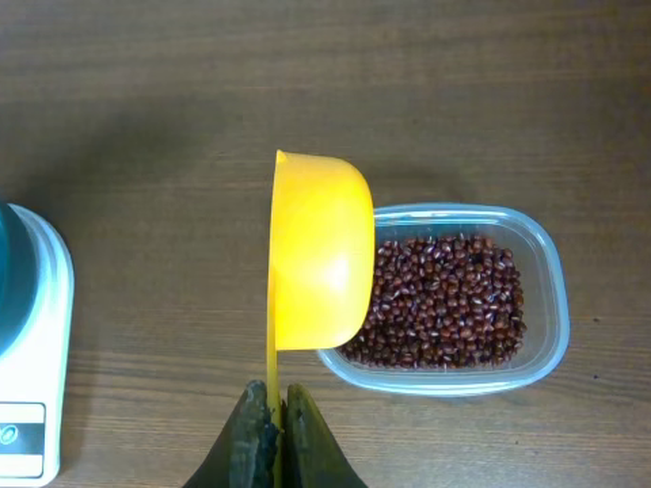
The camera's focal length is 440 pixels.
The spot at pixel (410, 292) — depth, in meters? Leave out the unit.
0.319
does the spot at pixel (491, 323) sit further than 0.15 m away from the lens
Yep.
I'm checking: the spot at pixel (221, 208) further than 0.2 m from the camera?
Yep.
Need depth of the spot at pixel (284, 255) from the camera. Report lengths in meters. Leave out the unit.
0.099
